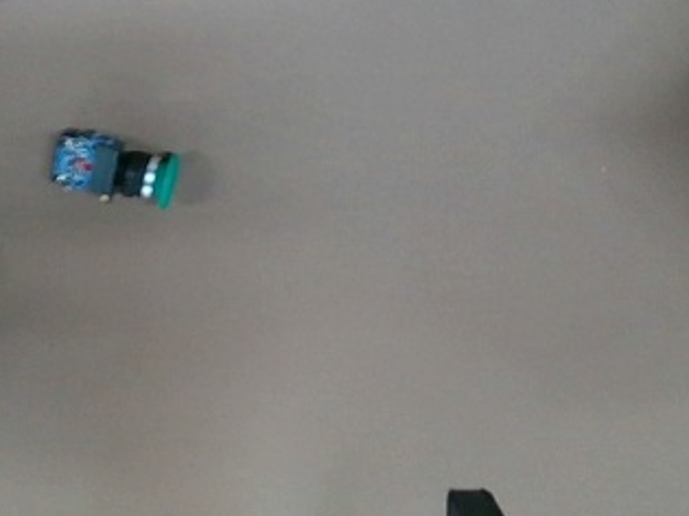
Prompt: Give the 3D distance separating the surface at 388,33 and the surface at 418,116. [centimeters] No need to be exact.
Response: 6 cm

Prompt: depth of the surface at 521,110
[centimeters] No need to be exact.
Response: 57 cm

Prompt: Is the surface at 399,101 less than 100 cm from the camera? (yes/no)
Response: yes

Prompt: What's the depth of the surface at 121,171 in this frame? [centimeters] No need to be exact.
Response: 54 cm

Prompt: Does the surface at 176,193 fall at a range of less than 20 cm from the camera? (yes/no)
Response: no

Prompt: how far is it the surface at 521,110 to the surface at 121,171
[centimeters] No need to be exact.
Response: 27 cm

